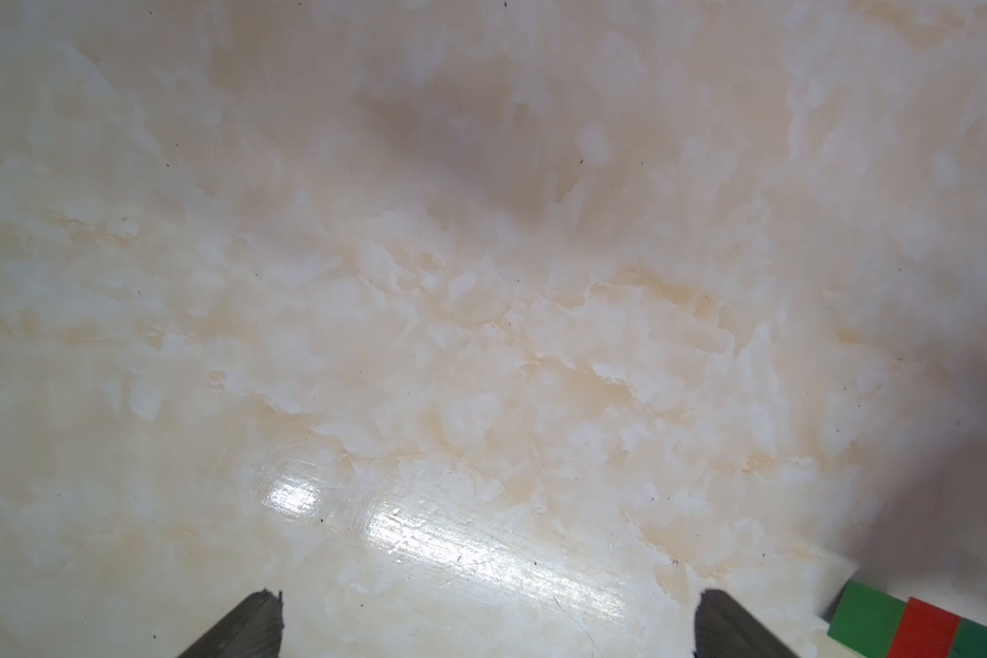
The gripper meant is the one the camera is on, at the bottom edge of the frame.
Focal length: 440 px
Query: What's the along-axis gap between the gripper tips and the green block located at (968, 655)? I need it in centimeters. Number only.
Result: 4.9
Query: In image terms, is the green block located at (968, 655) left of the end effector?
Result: No
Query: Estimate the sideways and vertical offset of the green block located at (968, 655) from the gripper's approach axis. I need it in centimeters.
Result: right by 19.8, down by 8.8
